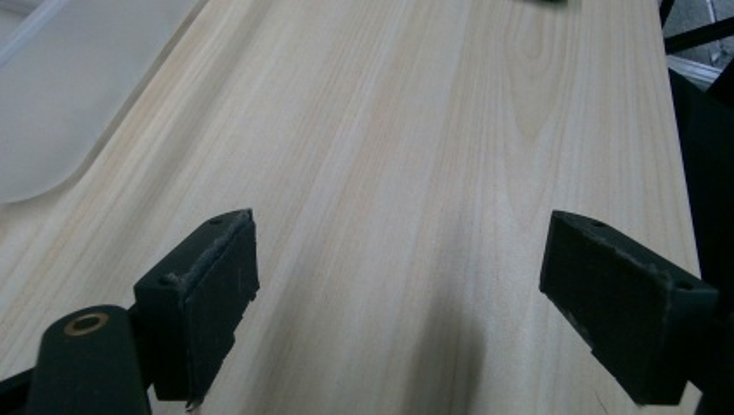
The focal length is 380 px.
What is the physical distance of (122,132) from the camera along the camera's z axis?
14.1 cm

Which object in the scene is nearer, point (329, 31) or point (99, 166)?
point (99, 166)

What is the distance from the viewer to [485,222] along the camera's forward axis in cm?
14.1

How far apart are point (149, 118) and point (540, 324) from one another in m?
0.162

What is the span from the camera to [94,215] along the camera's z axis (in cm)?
12.5

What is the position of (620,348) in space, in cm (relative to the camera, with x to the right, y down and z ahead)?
(4.7, 2.6, 6.9)

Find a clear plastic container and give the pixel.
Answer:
(59, 104)

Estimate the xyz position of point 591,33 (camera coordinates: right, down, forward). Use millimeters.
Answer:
(120, -93, 200)

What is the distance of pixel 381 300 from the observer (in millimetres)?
124

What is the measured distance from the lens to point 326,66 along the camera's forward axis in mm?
167

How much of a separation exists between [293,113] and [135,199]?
66 mm

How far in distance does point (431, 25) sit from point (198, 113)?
12.0 cm

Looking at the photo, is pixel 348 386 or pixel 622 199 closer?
pixel 348 386

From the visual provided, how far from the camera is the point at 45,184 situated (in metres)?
0.118

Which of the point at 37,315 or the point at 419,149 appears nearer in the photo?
the point at 37,315

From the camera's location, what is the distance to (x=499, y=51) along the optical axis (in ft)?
0.606

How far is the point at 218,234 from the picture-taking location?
2.97 inches

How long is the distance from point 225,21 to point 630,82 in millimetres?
199
